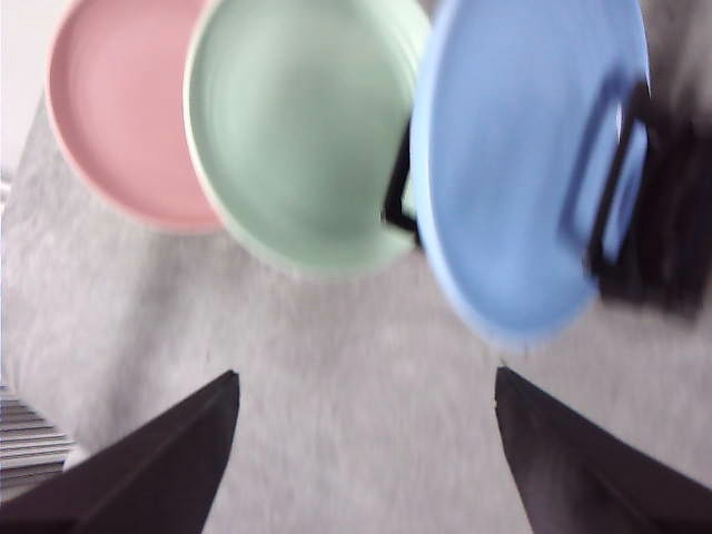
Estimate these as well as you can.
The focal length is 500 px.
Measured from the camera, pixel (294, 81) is 321 millimetres away.
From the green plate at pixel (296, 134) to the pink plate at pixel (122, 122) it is 162 millimetres.
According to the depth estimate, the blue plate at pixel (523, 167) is 269 millimetres from the camera.
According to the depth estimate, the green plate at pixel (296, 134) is 328 millimetres from the camera.
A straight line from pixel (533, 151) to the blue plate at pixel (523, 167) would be 11 millimetres long.
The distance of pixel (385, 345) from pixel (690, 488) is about 320 millimetres.
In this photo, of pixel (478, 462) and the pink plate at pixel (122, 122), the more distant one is the pink plate at pixel (122, 122).
